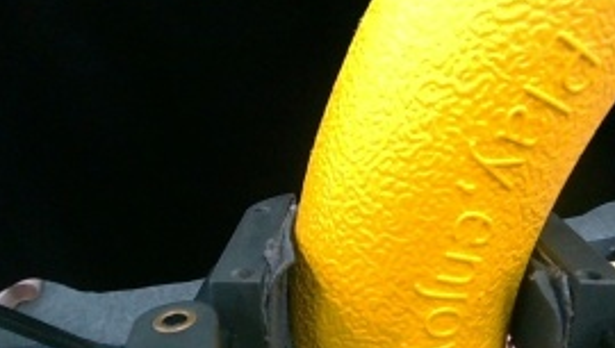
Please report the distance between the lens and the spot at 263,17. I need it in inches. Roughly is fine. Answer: 42
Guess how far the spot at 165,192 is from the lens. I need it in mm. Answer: 1281
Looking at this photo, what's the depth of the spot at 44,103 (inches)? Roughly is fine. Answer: 46
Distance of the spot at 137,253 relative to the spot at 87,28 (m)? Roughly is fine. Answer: 0.61
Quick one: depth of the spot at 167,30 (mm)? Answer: 1076
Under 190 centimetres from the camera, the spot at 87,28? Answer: yes
